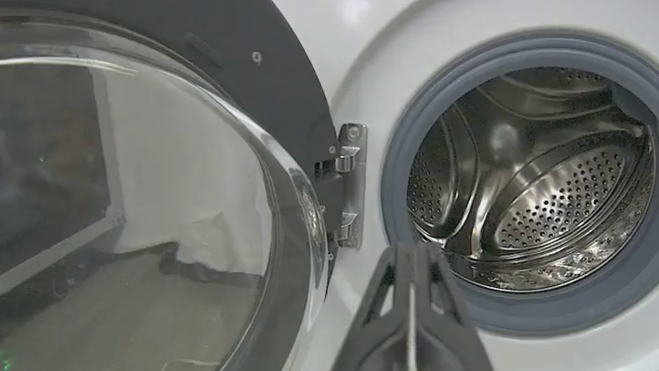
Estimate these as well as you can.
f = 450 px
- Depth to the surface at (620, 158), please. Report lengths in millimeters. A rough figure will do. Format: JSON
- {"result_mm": 734}
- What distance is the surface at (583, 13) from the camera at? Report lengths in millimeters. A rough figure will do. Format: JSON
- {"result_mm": 388}
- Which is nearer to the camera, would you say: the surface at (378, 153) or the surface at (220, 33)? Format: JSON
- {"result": "surface at (220, 33)"}
